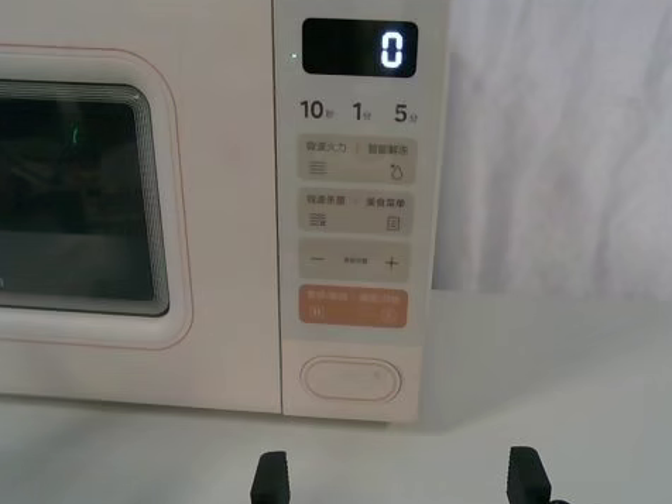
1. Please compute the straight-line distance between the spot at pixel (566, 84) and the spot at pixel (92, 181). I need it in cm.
47.1
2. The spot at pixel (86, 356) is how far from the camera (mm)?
335
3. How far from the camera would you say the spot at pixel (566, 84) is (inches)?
22.3
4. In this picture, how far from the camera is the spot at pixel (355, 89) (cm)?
26.4
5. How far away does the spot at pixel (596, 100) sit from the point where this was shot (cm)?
56.6
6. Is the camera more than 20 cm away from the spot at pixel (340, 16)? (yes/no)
yes
